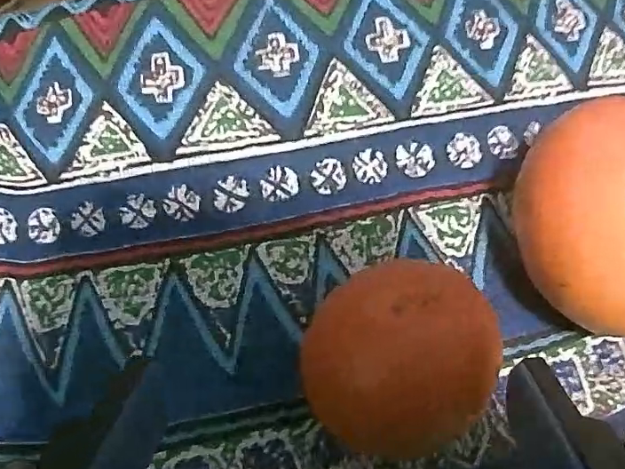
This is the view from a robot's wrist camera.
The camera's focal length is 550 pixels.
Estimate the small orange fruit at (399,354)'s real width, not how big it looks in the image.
4.4 cm.
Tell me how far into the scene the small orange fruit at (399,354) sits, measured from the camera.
10.6 cm.
